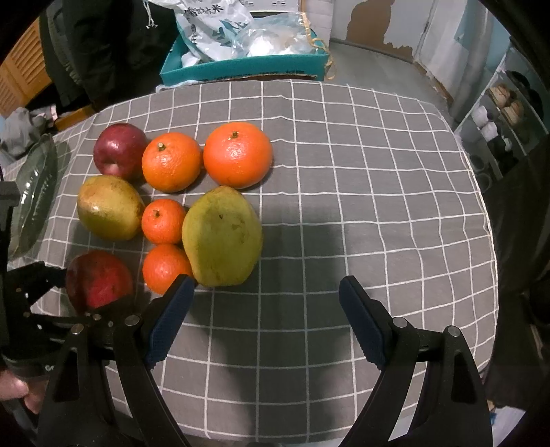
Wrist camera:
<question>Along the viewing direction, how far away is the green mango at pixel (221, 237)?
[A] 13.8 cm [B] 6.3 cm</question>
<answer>A</answer>
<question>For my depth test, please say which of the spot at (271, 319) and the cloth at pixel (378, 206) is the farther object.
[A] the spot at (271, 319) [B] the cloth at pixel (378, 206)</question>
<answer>B</answer>
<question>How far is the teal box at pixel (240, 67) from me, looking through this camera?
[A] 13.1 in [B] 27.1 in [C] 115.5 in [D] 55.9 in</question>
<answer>A</answer>
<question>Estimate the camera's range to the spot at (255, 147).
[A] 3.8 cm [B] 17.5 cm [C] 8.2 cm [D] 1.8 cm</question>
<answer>B</answer>
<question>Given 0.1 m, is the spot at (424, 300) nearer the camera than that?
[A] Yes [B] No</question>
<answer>B</answer>
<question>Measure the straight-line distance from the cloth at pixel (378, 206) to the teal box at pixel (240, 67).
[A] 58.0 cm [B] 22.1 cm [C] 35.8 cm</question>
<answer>C</answer>
